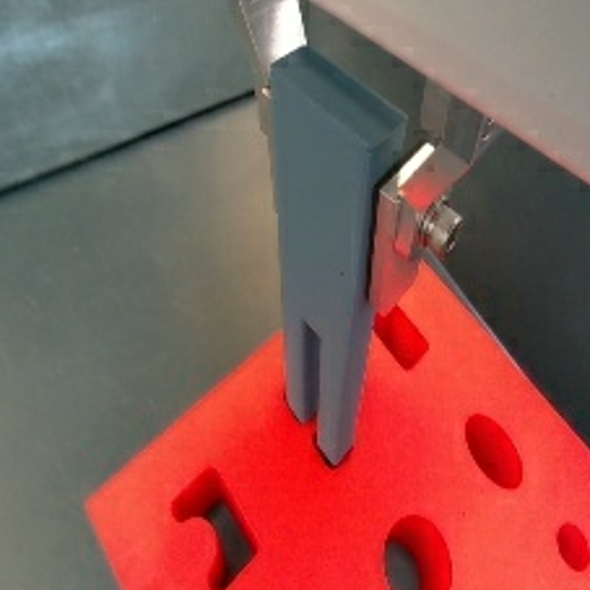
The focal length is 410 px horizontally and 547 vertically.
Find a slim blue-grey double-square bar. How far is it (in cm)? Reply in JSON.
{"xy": [333, 139], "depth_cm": 10.7}
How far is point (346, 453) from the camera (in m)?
0.218
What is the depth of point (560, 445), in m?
0.240
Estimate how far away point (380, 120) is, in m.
0.103
